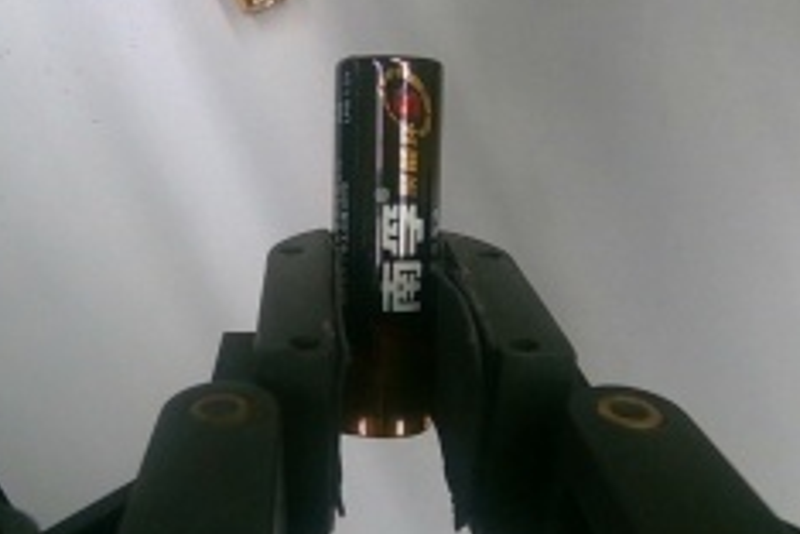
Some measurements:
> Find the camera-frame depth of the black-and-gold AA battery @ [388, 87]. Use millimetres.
97 millimetres or so.
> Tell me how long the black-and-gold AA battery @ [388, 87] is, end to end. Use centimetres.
Somewhere around 5.2 centimetres.
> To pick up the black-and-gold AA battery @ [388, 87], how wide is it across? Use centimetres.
Around 1.4 centimetres, I'd say.
